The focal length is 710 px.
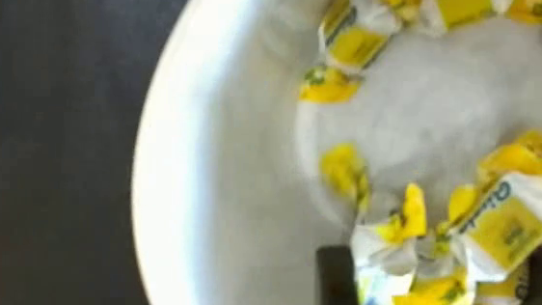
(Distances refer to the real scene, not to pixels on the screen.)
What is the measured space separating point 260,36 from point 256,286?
6.1 centimetres

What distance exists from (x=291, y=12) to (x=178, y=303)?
2.85 inches

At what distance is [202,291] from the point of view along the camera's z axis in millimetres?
160

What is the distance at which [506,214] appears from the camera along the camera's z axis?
0.531 feet

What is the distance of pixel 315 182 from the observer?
20.5cm

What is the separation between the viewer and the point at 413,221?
0.596 feet

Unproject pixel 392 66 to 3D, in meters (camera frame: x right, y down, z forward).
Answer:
(0.034, -0.024, 0.199)

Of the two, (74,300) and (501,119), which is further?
(74,300)

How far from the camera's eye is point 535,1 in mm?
184

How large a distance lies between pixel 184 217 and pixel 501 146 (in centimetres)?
8.5

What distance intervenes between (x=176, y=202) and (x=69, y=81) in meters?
0.085

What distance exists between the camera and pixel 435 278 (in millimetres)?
170

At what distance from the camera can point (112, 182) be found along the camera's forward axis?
0.762ft

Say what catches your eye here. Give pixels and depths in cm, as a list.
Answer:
- dark tabletop (70,121): 22.7 cm

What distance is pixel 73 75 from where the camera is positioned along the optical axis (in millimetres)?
222

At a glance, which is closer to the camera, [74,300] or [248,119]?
[248,119]

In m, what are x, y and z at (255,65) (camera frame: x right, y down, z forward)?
(-0.004, -0.020, 0.169)

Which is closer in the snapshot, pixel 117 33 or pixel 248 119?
pixel 248 119
